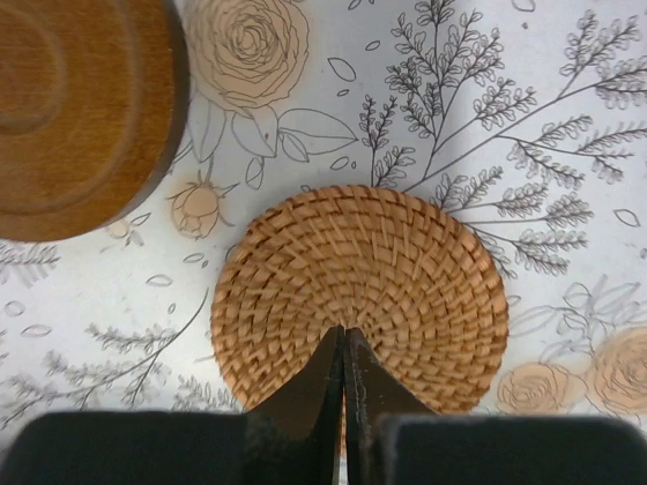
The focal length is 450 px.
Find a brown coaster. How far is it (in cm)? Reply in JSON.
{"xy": [80, 97], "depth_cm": 13.6}
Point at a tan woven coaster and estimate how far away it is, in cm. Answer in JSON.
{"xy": [362, 256], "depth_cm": 15.2}
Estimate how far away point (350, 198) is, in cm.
14.8
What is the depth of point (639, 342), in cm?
16.6
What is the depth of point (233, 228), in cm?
15.7
